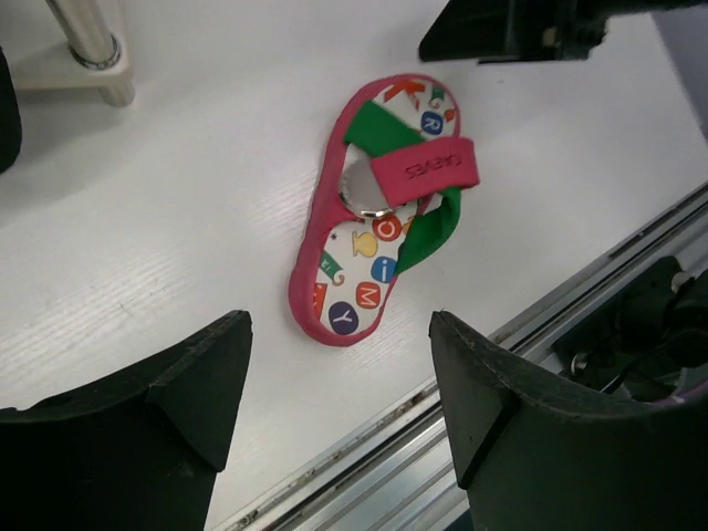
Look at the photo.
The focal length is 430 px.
Question: If a robot asked for the item further right, in the camera's view, chose wrongly, which did it take, the metal leg @ (x=94, y=47) or the flip-flop @ (x=402, y=118)?
Answer: The metal leg

Question: Swiping the metal leg @ (x=94, y=47) toward the gripper: left or right, from the camera's view?
Answer: Right

